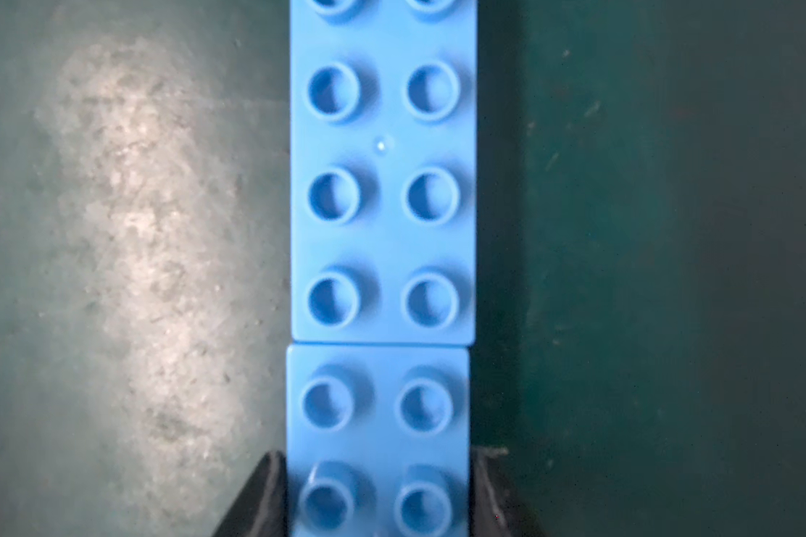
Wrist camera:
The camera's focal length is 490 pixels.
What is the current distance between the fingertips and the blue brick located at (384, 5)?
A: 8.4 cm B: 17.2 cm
A
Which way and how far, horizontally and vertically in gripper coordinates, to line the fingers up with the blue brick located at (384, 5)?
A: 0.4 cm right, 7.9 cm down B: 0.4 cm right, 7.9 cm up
B
